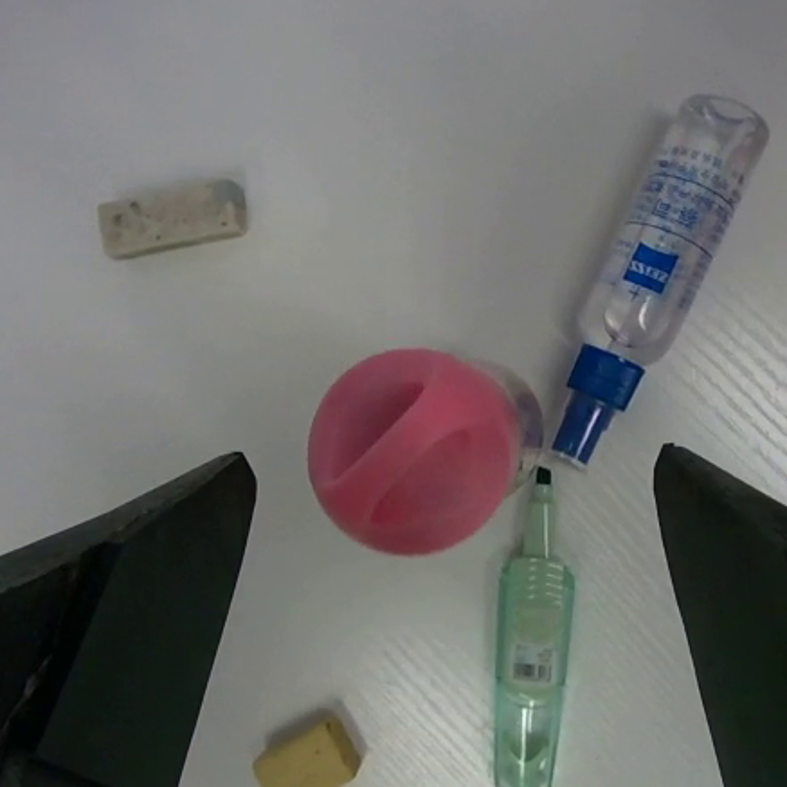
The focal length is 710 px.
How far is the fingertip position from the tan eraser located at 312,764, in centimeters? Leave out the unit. 17.0
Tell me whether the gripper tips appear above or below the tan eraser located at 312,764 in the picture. above
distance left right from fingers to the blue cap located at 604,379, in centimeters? right by 4.7
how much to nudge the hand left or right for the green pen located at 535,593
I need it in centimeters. right by 2.5
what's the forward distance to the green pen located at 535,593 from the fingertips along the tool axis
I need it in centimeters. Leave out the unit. 1.8
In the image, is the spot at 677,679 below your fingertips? yes
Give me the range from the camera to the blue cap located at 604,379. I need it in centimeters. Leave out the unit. 23.2
